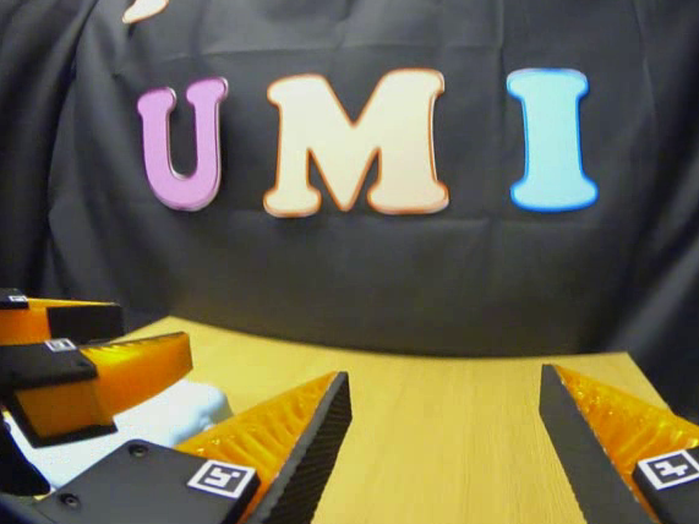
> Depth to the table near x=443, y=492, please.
43.1cm
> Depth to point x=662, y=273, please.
65.9cm
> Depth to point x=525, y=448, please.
49.1cm
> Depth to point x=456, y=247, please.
74.3cm
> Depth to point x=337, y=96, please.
74.2cm
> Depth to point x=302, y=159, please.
76.9cm
